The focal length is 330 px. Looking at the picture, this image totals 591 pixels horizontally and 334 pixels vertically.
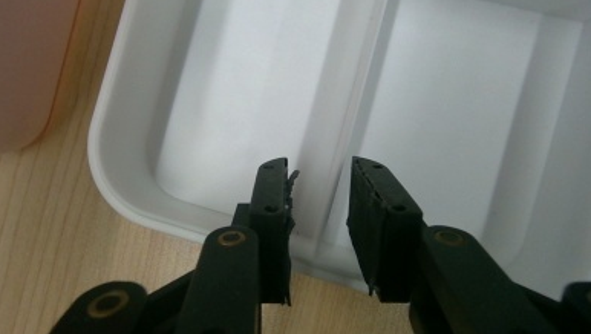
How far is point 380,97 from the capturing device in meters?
0.130

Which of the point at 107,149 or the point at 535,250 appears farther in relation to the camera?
the point at 535,250

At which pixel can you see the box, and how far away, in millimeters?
(13, 68), 109 millimeters

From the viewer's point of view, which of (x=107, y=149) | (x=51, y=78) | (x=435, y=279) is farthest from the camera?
(x=51, y=78)

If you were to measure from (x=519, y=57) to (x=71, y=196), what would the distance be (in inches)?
7.34

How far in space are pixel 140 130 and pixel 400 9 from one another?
0.110m

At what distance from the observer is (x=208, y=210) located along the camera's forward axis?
128mm

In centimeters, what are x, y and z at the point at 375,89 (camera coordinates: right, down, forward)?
(3.1, -3.0, 13.1)

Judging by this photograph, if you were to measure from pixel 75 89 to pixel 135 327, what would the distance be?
11.9 cm

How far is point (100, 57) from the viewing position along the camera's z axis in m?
0.133

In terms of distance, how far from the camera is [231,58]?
5.19 inches

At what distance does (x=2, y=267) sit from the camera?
5.22 inches

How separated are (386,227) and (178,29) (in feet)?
0.353

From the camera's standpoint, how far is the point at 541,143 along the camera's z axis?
0.129 meters

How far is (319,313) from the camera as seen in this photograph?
0.425 ft

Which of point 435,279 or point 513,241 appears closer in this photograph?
point 435,279

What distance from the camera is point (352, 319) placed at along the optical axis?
129 mm

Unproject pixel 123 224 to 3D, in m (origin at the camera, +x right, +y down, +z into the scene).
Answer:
(-0.070, 0.023, 0.132)
